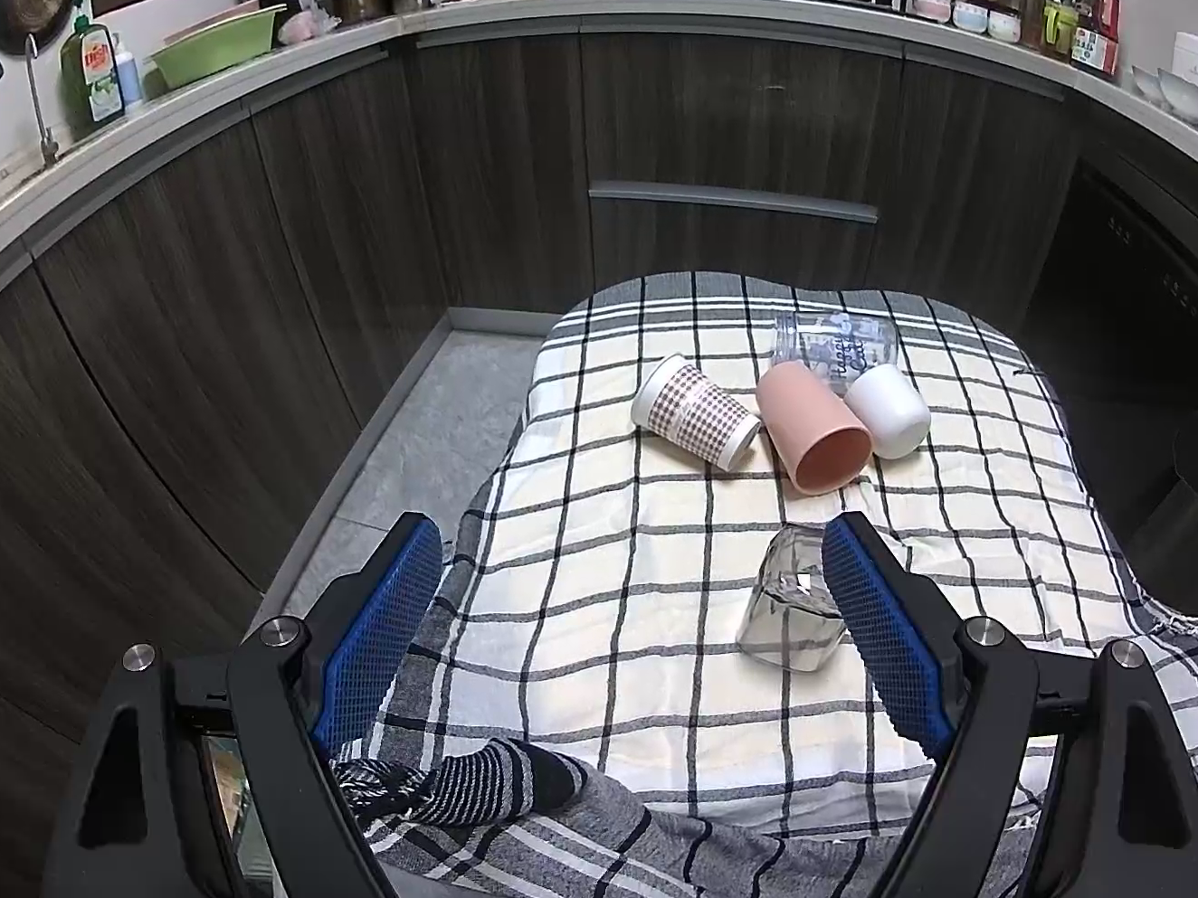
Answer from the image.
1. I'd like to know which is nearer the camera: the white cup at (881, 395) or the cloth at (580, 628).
the cloth
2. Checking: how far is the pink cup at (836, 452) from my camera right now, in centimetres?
around 44.3 cm
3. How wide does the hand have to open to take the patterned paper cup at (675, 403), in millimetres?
around 58 mm
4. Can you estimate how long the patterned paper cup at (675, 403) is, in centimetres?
around 9.9 cm
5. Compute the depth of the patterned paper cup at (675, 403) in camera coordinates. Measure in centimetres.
around 44.6 cm
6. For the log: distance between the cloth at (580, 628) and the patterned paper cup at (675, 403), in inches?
around 7.5 in
